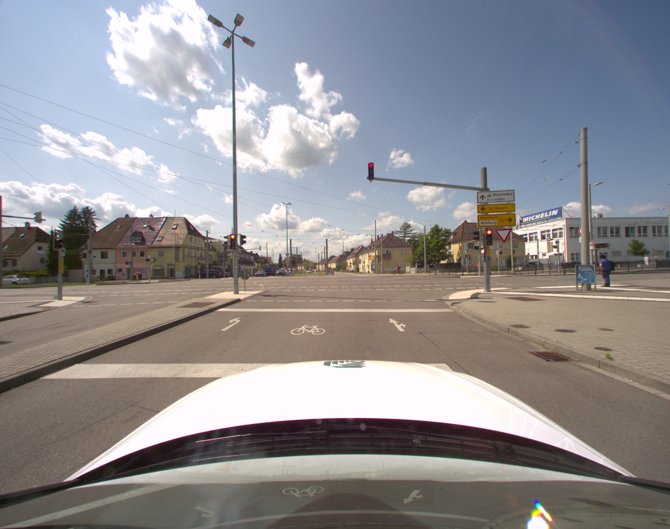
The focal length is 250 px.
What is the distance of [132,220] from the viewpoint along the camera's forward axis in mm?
53632

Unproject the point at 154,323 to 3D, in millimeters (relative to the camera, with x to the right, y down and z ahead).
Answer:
(-4392, 1430, 6300)

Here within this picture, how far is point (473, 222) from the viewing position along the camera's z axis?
12.8 metres

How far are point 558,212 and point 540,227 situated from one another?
5220mm

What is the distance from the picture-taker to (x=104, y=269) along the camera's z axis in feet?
160

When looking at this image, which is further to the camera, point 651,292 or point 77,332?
point 651,292

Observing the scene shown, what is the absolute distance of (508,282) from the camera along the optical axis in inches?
705

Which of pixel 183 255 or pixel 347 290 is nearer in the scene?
pixel 347 290

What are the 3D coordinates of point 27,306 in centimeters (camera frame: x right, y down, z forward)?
(-1334, 180, 1138)

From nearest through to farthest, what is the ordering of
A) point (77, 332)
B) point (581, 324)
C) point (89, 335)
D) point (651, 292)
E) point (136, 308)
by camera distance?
point (89, 335) < point (581, 324) < point (77, 332) < point (136, 308) < point (651, 292)

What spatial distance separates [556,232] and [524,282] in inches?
1897

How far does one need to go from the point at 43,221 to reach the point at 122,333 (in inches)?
996

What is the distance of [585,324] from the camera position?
5.53m

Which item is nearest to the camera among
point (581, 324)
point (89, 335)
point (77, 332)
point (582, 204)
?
point (89, 335)

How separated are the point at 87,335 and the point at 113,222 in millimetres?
63544

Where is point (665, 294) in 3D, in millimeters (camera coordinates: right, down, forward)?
(13072, 1155, 9702)

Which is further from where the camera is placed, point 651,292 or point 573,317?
point 651,292

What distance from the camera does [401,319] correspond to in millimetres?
7425

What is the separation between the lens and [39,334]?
635 centimetres

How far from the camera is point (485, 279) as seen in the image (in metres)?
20.4

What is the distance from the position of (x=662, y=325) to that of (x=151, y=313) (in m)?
12.6

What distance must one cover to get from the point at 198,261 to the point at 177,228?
25.0ft

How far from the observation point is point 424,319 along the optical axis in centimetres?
730
